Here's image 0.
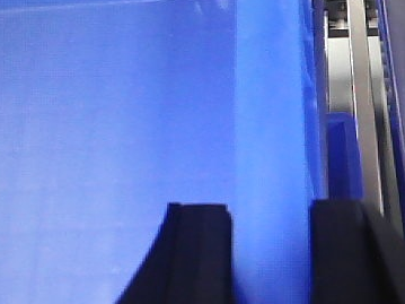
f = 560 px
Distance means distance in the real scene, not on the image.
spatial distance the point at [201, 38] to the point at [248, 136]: 0.211 meters
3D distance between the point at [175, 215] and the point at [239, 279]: 0.017 meters
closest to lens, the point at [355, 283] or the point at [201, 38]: The point at [355, 283]
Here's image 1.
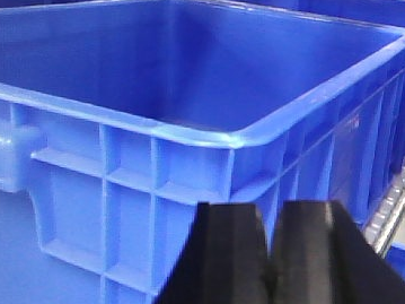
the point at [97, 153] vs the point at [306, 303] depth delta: 0.167 meters
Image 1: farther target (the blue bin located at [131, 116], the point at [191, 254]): The blue bin located at [131, 116]
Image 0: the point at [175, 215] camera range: 0.107 meters
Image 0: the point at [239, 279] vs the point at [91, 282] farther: The point at [91, 282]
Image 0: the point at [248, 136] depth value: 0.113 meters
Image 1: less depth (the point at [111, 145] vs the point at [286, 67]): The point at [111, 145]
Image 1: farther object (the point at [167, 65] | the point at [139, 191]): The point at [167, 65]
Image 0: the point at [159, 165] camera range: 0.291 meters
